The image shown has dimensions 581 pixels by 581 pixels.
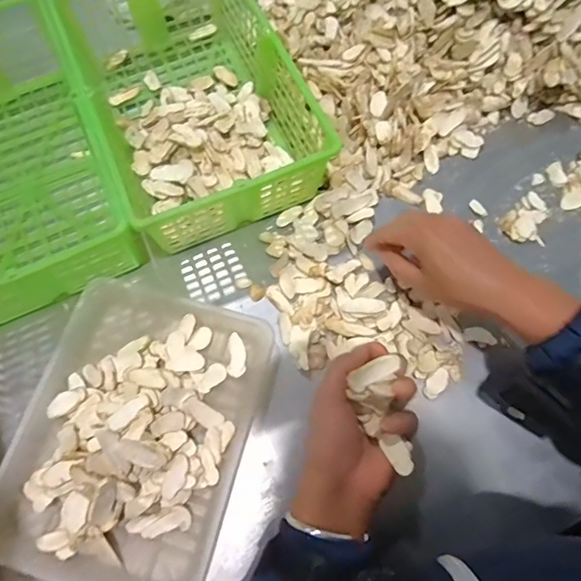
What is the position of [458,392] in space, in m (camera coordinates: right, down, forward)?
(0.165, 0.100, 0.453)

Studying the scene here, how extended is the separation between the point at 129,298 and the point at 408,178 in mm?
345

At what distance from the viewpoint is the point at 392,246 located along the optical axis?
0.438m

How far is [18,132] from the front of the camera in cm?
54.9

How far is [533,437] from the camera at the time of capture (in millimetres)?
441

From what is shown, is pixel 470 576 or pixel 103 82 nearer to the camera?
pixel 470 576

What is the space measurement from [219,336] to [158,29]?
1.386 ft

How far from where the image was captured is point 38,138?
21.50 inches

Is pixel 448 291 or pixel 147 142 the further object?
pixel 147 142

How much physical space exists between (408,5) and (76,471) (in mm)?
626

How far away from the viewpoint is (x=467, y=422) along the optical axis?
1.459ft

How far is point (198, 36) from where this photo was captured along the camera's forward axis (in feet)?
1.983

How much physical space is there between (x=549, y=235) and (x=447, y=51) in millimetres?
262

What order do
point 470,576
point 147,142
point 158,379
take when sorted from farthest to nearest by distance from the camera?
1. point 147,142
2. point 158,379
3. point 470,576

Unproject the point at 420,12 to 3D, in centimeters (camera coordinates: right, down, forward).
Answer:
(16.0, -34.5, 55.7)

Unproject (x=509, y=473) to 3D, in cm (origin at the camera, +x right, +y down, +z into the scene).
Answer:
(20.0, 16.7, 42.7)

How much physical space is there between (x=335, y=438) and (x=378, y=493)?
48 millimetres

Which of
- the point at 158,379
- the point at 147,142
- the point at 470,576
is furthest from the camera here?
the point at 147,142

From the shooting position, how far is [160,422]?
16.03 inches

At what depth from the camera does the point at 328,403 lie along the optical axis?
34.8 centimetres

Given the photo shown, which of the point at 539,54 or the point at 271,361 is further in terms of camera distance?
the point at 539,54

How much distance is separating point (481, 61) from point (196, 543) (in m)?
0.608

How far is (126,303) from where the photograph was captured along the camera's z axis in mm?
469
